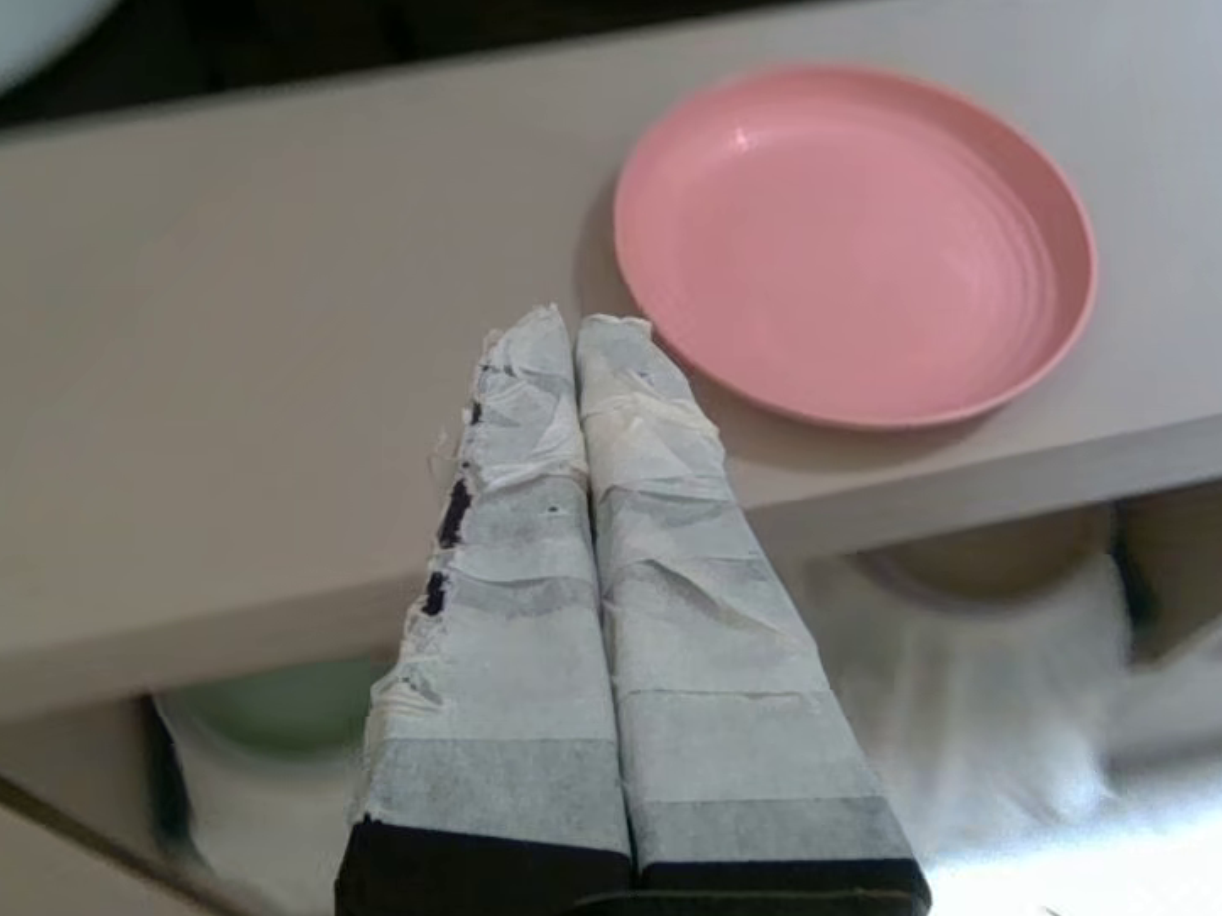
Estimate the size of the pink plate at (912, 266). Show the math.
Physical size ≈ 19.2 cm
Opposite edges: (624, 171), (1084, 324)
Size in pixels = sqrt((1084 - 624)^2 + (324 - 171)^2) = 485 px
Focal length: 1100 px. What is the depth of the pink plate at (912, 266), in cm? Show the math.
Depth = focal length * physical size / size in pixels = 1100 * 19.2 / 485 = 43.5 cm
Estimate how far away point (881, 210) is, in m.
0.463
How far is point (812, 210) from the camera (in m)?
0.466
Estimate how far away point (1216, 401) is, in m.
0.415
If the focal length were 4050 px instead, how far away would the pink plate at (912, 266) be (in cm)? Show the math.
Depth = focal length * physical size / size in pixels = 4050 * 19.2 / 485 = 160.3 cm
